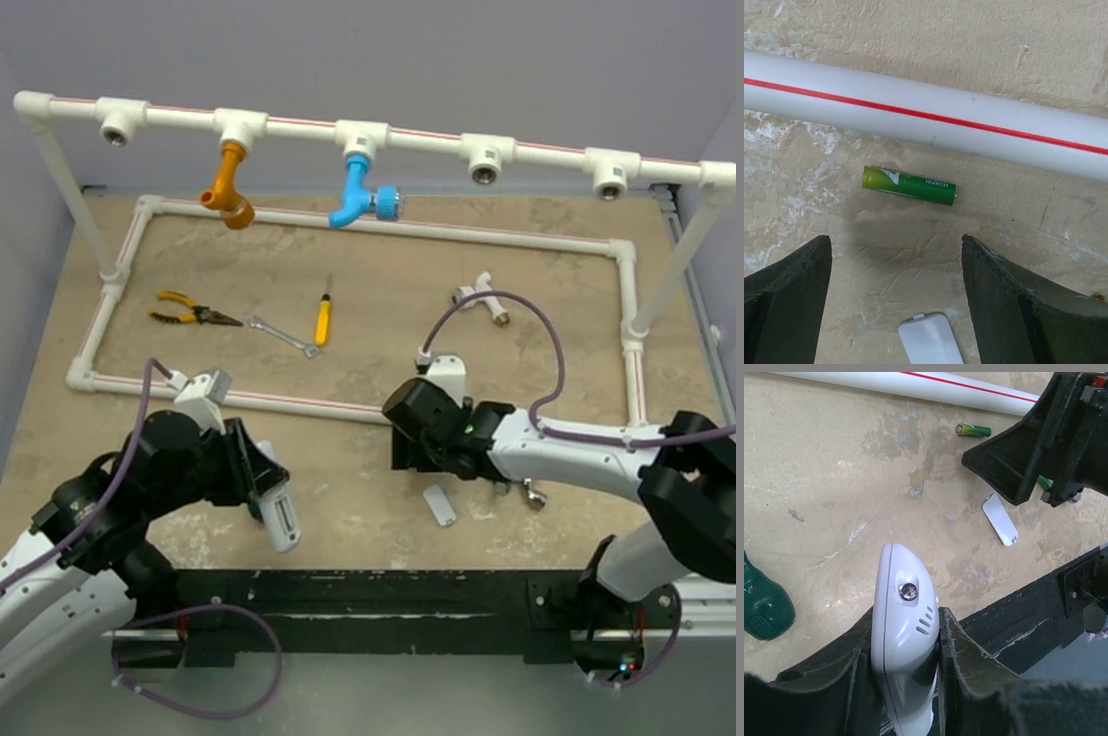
the small white cover plate near (929, 337) lateral displacement (mm) ... right: 17
the small white cover plate near (929, 337) z-depth (mm) ... 175
